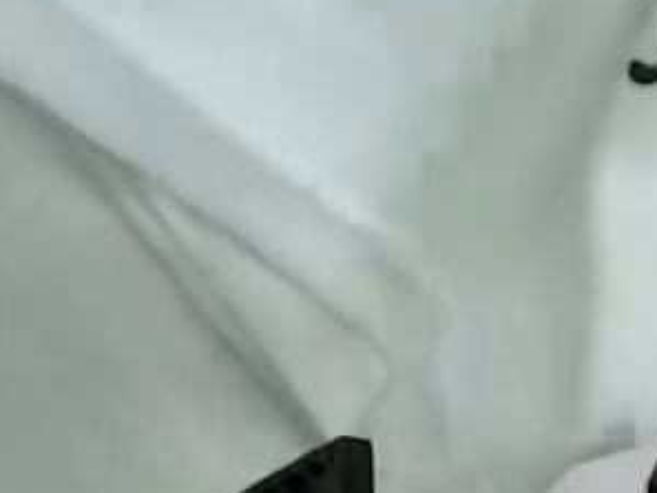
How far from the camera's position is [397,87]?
0.523 ft

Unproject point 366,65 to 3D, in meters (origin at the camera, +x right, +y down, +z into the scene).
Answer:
(0.006, -0.028, 0.158)

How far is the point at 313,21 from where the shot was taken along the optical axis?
0.16m

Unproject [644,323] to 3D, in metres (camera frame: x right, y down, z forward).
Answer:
(0.055, 0.013, 0.169)

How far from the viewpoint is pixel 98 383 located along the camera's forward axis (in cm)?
18.2

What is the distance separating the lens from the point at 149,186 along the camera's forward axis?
0.17 m

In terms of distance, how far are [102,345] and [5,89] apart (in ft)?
0.15

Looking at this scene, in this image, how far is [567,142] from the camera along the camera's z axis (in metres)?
0.16

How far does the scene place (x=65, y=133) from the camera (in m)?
0.17

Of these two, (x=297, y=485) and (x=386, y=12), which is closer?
(x=297, y=485)

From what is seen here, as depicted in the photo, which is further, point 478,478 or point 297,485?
point 478,478

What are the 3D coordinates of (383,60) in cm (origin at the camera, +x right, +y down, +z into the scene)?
(0.9, -2.9, 15.8)

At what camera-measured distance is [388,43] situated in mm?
157

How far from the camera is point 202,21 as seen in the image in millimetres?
158

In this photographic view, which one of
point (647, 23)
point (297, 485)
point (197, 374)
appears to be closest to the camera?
point (297, 485)

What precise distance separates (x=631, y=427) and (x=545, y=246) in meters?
0.04

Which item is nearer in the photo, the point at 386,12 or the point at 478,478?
the point at 386,12

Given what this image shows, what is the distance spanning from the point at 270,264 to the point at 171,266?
17 millimetres

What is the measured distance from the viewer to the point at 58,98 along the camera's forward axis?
0.17 metres

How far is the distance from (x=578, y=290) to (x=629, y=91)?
0.113 feet

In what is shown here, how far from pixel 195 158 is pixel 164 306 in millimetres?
27

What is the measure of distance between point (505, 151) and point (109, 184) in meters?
0.07

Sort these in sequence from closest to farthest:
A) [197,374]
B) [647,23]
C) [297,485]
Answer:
[297,485], [647,23], [197,374]
